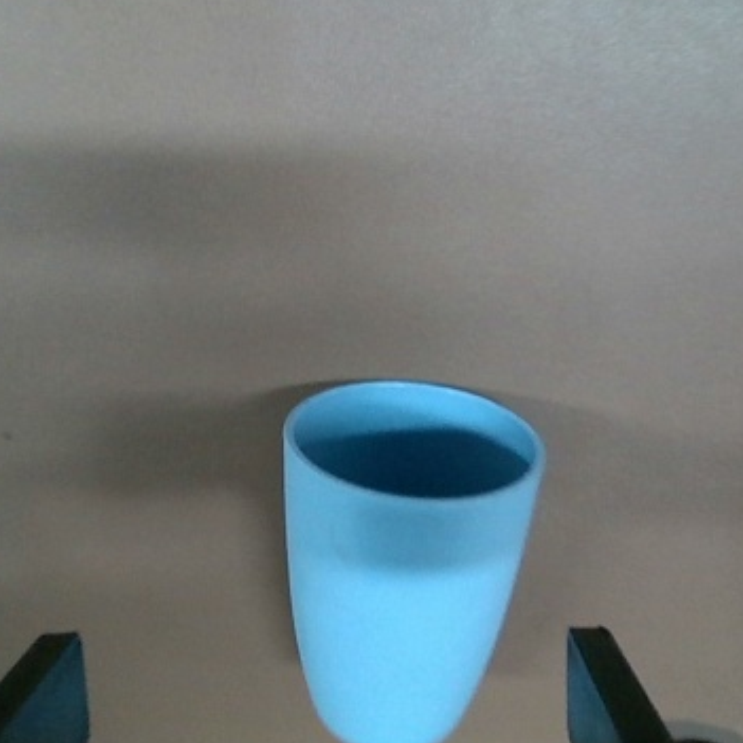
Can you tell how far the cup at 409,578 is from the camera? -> 0.237 m
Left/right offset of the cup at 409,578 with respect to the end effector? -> Right by 0.019 m
